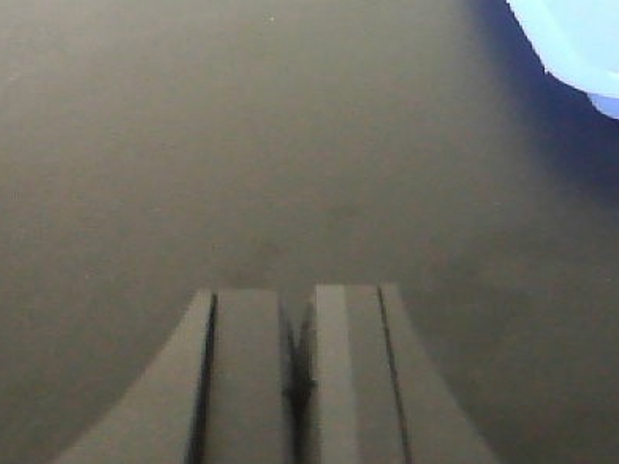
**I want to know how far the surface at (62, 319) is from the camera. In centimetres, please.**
30.2

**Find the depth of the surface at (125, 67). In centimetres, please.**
43.3

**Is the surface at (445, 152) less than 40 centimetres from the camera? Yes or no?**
yes

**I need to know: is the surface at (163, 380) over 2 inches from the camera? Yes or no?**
yes

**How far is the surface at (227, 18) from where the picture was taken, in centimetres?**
45.5

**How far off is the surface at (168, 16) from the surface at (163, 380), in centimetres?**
41.4

